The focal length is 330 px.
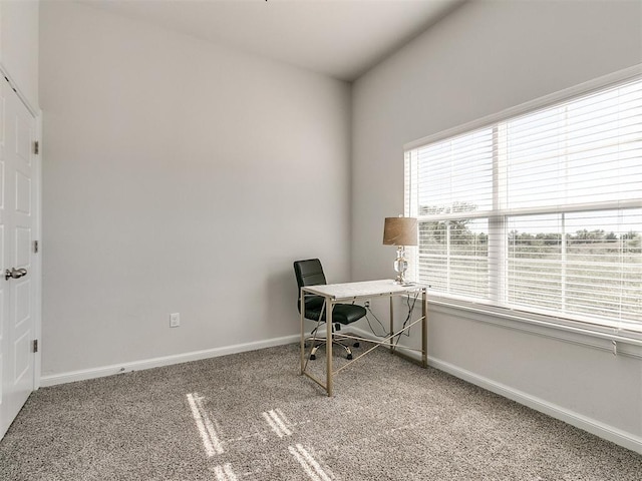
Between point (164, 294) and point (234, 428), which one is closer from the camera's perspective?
point (234, 428)

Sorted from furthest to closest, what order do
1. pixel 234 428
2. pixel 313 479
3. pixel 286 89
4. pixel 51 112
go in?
pixel 286 89, pixel 51 112, pixel 234 428, pixel 313 479

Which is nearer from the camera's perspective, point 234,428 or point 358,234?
point 234,428

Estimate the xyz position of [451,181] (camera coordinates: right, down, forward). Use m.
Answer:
(1.12, -0.50, 2.83)

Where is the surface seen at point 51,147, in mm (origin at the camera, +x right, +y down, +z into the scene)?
(-2069, -713, 2537)

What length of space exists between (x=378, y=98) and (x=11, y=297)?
11.5 ft

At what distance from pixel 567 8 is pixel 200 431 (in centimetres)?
336

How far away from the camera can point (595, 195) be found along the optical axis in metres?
1.93

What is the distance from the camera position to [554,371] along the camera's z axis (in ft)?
6.85

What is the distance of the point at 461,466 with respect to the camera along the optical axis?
1.64 metres

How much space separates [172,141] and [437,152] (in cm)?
239

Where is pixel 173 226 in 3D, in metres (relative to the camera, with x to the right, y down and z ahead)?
(-1.33, -0.12, 2.97)

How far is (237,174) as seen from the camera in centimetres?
328

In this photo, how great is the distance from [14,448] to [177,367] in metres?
1.19

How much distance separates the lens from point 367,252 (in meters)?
3.74

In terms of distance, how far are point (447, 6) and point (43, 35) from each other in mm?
3149

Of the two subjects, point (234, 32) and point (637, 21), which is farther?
point (234, 32)

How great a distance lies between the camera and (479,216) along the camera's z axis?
2.58 m

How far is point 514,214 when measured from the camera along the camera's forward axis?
7.72ft

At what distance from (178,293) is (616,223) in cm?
322

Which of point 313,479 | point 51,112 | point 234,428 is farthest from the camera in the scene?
point 51,112

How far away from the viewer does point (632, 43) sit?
5.78 feet

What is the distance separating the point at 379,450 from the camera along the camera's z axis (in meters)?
1.77
